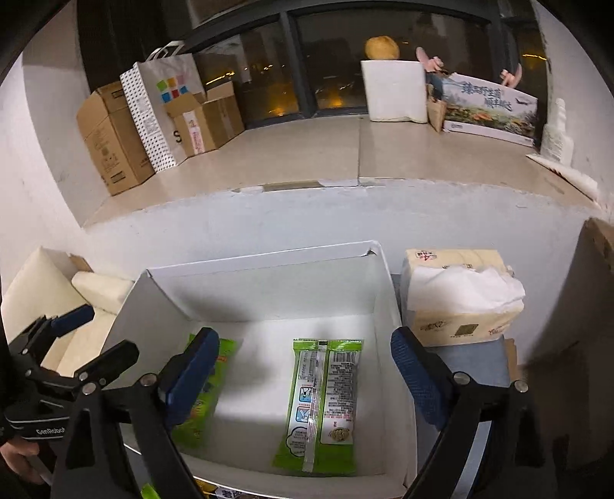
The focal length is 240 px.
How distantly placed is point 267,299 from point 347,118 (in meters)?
0.613

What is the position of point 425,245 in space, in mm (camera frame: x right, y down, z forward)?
(190, -30, 331)

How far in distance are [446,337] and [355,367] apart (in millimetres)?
107

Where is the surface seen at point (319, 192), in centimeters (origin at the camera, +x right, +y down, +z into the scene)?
(2.2, -10.1, 31.6)

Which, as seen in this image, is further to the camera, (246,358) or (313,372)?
(246,358)

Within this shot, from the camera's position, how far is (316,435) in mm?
185

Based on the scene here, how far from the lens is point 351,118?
23.38 inches

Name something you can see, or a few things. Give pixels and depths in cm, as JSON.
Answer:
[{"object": "tissue pack", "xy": [461, 299], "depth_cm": 17.8}, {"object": "box", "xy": [246, 280], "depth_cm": 25.4}]

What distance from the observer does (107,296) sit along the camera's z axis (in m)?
0.651

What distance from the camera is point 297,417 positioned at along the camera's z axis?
20.3cm

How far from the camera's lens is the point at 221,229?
1.331ft

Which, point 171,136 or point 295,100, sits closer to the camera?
point 171,136

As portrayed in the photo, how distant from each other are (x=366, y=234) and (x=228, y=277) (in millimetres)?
210

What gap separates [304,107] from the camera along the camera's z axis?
26.84 inches

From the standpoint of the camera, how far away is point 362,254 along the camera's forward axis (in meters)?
0.220

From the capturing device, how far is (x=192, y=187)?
413 millimetres

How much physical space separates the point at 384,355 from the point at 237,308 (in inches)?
7.36

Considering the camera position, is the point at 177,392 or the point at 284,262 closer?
the point at 177,392
